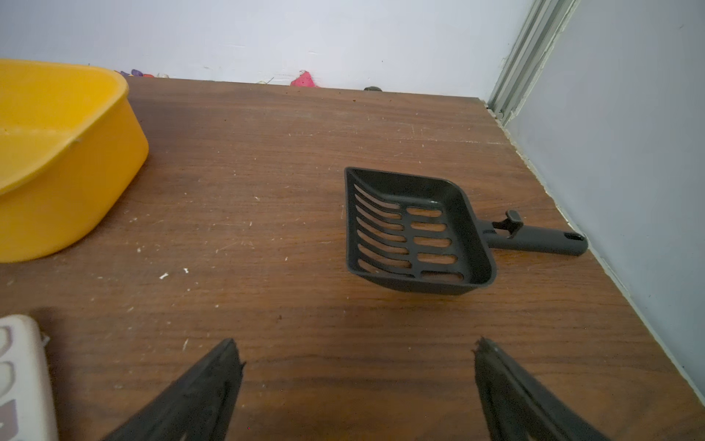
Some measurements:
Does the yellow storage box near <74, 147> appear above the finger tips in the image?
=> yes
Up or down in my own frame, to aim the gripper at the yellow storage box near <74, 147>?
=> up
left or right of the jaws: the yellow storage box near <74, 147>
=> left
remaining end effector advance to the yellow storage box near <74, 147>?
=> 4.0 inches
